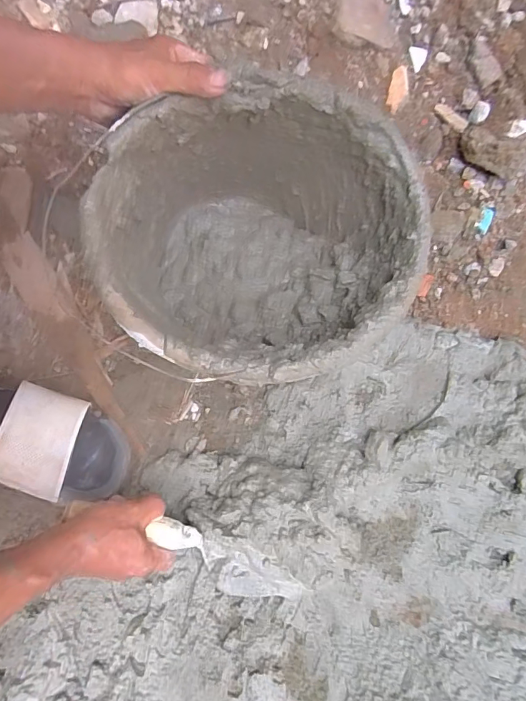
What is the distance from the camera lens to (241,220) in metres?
0.552

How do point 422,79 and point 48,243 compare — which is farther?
point 422,79

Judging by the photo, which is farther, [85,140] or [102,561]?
[85,140]

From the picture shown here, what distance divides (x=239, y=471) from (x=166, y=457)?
0.085m

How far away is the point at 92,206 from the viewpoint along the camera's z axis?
1.112 ft

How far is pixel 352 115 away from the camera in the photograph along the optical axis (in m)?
0.385

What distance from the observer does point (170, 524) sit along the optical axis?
1.443 ft

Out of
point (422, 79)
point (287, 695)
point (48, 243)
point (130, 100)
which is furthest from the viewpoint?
point (422, 79)

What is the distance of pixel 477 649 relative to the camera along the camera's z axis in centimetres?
47.8

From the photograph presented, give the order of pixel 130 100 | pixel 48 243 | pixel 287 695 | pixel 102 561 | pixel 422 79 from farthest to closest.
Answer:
pixel 422 79 → pixel 48 243 → pixel 287 695 → pixel 102 561 → pixel 130 100

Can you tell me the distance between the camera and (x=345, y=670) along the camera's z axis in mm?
471

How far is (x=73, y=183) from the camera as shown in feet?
1.729

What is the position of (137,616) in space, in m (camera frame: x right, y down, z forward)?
(-0.135, 0.287, 0.473)

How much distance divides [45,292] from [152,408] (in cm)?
19.0

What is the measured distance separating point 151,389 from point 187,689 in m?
0.318

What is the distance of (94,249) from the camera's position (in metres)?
0.337

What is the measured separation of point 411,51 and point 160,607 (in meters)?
0.787

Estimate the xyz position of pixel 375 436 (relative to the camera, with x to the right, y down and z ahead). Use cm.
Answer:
(13.0, 10.0, 50.8)

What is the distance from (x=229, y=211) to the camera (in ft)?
1.806

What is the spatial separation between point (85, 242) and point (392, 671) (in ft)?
1.725

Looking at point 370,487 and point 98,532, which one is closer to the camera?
point 98,532

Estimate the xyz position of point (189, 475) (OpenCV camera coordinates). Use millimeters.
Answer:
(-84, 143, 501)

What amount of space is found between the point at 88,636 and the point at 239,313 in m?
0.380
